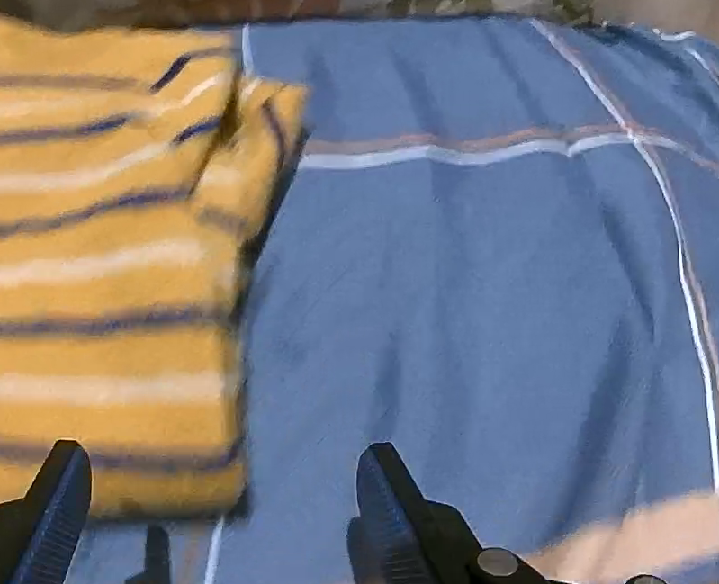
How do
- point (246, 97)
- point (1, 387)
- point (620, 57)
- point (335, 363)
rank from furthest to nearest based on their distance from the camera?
point (620, 57) > point (246, 97) > point (335, 363) > point (1, 387)

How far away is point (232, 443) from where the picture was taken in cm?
14.9

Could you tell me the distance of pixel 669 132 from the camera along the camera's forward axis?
303 millimetres

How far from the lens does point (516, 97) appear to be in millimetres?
309

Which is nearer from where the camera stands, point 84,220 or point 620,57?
point 84,220

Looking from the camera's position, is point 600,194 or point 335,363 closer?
point 335,363

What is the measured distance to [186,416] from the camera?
0.15 m

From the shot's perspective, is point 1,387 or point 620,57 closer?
point 1,387

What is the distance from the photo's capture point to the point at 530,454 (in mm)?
192

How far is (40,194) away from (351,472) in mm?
152

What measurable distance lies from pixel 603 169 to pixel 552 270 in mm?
79

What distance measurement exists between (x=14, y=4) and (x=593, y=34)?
458mm

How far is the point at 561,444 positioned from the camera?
0.635ft

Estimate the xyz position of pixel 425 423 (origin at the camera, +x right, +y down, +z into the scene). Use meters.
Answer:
(0.025, 0.047, 0.197)

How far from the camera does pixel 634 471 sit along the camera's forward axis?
187 mm

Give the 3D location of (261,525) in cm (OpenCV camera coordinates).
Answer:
(-3.0, 7.9, 17.3)

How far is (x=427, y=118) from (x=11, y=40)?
10.24 inches

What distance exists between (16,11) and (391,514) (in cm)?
43.3

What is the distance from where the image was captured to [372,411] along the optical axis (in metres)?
0.20

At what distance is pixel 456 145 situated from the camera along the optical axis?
0.917ft

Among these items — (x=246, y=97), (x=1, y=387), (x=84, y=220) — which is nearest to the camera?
(x=1, y=387)

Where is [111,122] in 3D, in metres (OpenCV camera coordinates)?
(-0.094, -0.068, 0.193)

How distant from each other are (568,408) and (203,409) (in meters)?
0.14
